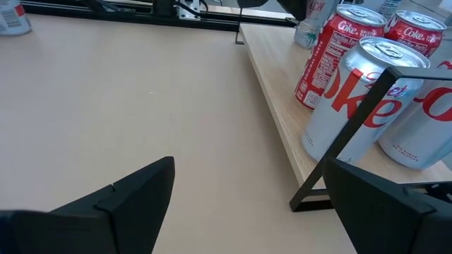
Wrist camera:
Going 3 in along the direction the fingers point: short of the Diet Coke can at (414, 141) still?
yep

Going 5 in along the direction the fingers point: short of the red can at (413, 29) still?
yep

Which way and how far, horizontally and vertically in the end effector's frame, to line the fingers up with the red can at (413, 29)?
right: 7.6 in, up: 2.8 in

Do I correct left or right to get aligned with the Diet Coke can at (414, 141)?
right

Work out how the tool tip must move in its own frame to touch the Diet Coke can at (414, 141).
right: 7.3 in, down: 1.6 in, forward: 4.9 in

